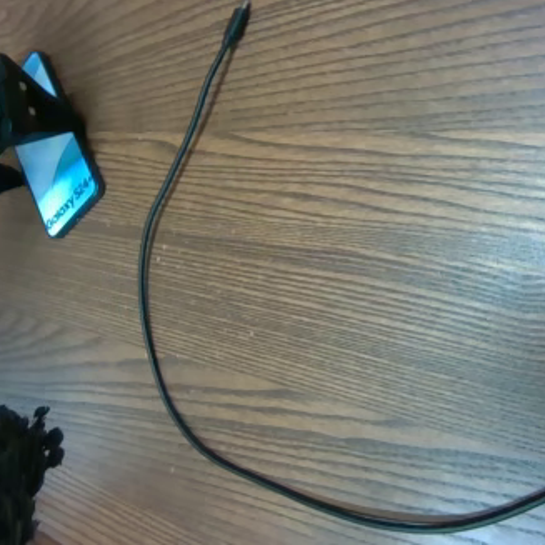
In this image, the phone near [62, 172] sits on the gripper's left.
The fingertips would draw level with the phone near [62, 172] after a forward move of 35.7cm.
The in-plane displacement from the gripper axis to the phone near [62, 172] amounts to 20.5cm to the left and 6.2cm down.
